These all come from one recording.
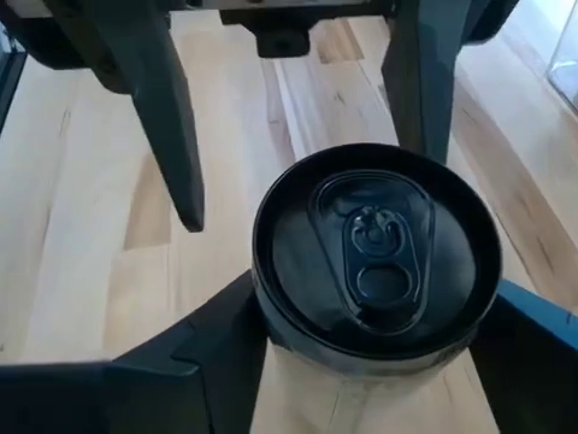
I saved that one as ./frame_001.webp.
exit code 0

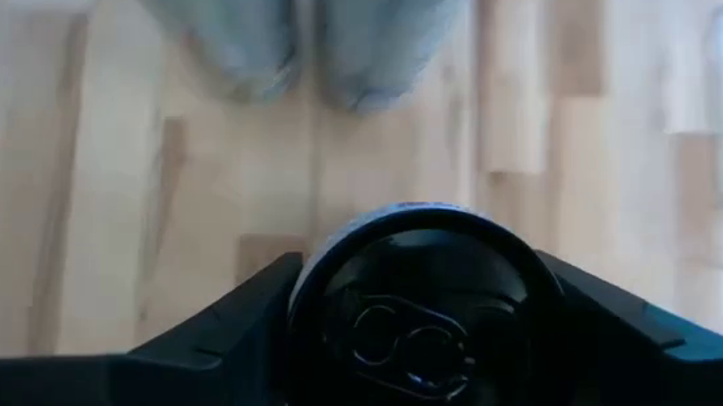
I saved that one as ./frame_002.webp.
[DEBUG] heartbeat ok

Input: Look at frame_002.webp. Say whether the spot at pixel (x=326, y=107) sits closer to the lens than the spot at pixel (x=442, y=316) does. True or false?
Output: false
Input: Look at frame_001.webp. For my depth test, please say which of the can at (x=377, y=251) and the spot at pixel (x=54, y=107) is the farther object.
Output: the spot at pixel (x=54, y=107)
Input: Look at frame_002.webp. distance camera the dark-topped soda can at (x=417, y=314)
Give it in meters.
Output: 0.080 m
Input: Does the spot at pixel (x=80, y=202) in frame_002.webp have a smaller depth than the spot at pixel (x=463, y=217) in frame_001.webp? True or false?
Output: false
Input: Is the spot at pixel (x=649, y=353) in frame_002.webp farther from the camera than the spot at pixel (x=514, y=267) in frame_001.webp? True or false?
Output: false
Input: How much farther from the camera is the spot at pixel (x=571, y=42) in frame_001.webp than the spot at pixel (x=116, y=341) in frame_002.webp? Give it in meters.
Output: 0.096 m
